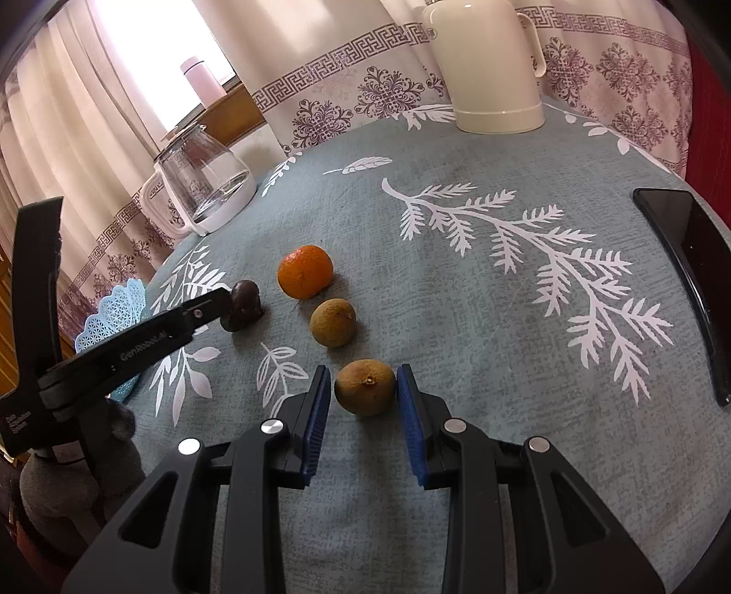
open gripper how much for the orange at (305, 271)?
The orange at (305, 271) is approximately 4.0 cm in width.
the depth at the orange at (305, 271)?
From the lens, the orange at (305, 271) is about 18.4 cm away.
How much is the distance from the orange at (305, 271) to the tan round fruit at (366, 382)?
distance from the orange at (305, 271) to the tan round fruit at (366, 382) is roughly 9.7 cm
i need the depth for the tan round fruit at (366, 382)
The distance between the camera and the tan round fruit at (366, 382) comes out to 11.4 cm.
